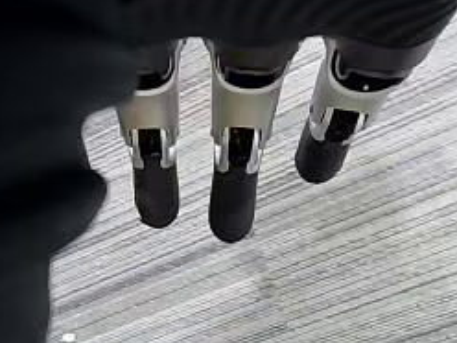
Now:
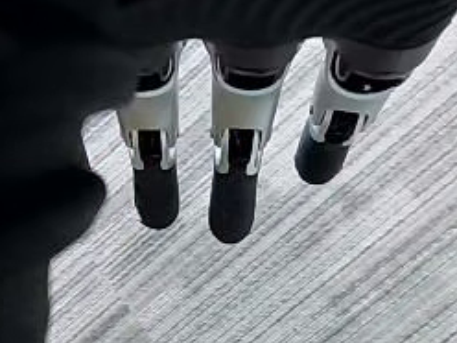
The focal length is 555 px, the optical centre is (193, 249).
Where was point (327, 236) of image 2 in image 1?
out of view
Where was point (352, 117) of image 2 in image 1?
on the gripper
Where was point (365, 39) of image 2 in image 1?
on the gripper
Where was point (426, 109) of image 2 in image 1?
out of view
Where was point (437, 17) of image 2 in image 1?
on the gripper
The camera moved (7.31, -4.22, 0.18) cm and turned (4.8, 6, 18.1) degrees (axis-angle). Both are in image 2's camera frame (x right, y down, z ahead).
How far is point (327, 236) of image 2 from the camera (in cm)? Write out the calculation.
Match in image 1: out of view, so can't triangulate
Depth by eye ≈ 54.8 cm
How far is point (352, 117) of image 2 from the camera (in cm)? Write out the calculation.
Match in image 1: it moves with the camera, so can't triangulate
Depth by eye ≈ 14.7 cm
